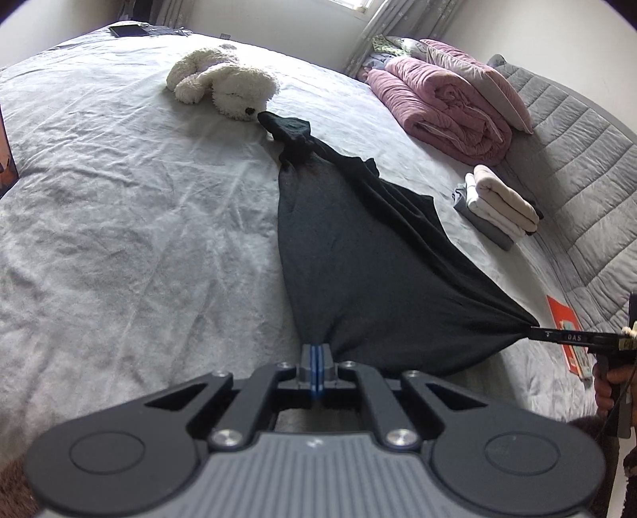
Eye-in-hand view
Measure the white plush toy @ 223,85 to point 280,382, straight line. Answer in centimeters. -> 56.3
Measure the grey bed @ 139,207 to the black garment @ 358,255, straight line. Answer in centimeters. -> 26.4
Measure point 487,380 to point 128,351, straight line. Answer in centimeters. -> 41.6
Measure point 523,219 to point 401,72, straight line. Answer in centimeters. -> 88.4
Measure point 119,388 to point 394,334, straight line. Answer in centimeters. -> 25.4
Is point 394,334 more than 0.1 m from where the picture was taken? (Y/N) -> Y
